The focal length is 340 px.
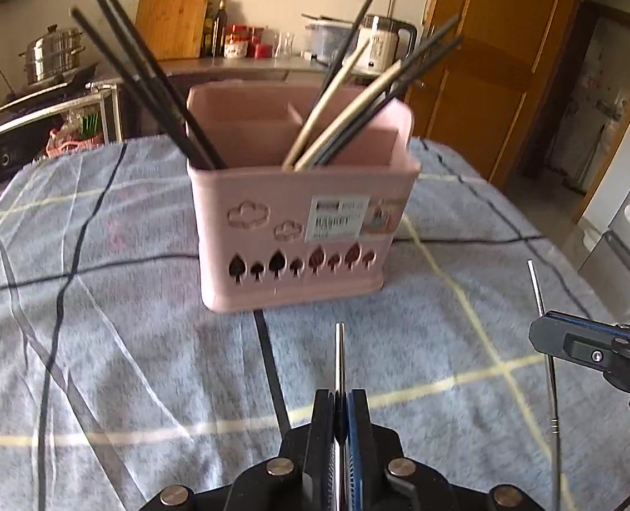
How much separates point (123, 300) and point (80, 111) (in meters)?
1.147

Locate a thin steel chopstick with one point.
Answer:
(340, 356)

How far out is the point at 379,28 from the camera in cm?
101.3

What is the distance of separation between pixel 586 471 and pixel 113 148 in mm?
669

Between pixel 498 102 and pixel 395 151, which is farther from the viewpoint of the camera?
pixel 498 102

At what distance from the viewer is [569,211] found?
2456 mm

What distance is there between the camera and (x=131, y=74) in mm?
124

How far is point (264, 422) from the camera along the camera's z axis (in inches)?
7.03

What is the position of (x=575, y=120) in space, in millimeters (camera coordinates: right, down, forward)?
(2511, -1504, 2490)

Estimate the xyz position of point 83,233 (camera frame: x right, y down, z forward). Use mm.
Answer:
(-234, -32, 288)

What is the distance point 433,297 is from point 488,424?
0.117 meters

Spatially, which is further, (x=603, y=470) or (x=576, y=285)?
(x=576, y=285)

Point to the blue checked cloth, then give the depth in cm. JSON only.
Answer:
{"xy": [85, 356], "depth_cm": 19.0}

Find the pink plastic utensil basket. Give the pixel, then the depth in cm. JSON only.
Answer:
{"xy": [299, 212], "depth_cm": 20.9}

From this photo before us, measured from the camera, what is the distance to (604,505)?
0.415 feet

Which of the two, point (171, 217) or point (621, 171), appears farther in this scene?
point (621, 171)

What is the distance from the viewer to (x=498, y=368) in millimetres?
222

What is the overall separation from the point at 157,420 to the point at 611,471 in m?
0.333

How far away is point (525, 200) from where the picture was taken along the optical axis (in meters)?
2.317

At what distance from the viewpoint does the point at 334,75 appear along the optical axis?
0.664 feet
